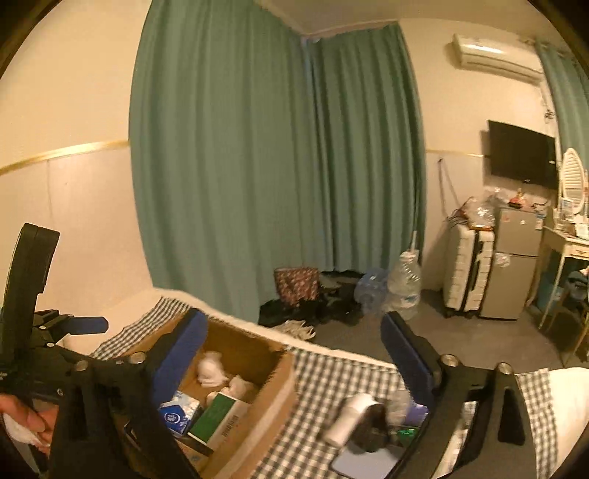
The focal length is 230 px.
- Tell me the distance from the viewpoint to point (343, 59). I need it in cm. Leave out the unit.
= 149.2
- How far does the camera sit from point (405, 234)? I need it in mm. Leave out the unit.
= 1731
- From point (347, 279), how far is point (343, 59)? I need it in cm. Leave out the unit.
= 207.0
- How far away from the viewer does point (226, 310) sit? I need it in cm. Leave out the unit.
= 112.2
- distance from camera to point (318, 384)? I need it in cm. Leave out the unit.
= 35.5
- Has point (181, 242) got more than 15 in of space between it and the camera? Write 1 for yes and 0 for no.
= 1
